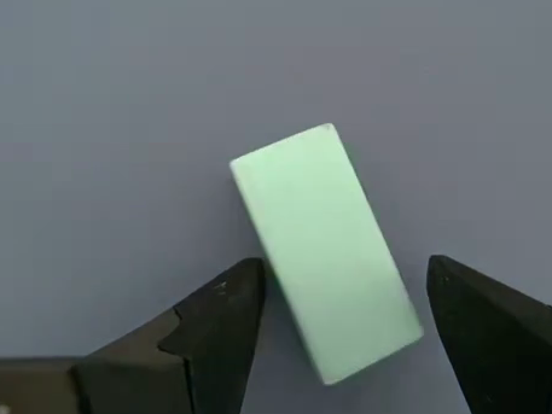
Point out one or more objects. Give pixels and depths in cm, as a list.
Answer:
- pale green block (326, 246): 9.0 cm

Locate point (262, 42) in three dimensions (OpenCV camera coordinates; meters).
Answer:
(-0.004, -0.048, 0.114)

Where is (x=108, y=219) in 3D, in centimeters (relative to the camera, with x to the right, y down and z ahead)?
(-4.4, 0.3, 10.6)

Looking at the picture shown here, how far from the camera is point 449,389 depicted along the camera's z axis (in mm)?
110

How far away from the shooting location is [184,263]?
0.106 meters

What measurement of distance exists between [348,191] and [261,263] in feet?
0.105

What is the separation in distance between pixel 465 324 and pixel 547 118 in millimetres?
78

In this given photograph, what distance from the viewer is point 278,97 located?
0.370 ft

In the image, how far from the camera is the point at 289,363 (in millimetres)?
109

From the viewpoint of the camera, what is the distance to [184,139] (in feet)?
0.361

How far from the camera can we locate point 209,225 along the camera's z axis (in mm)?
108

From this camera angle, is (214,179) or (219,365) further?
(214,179)

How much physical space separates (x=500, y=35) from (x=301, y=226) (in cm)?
9.3

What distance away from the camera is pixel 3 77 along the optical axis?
0.357 feet

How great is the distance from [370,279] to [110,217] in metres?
0.069

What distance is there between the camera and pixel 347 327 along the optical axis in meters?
0.089

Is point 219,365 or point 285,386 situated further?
point 285,386
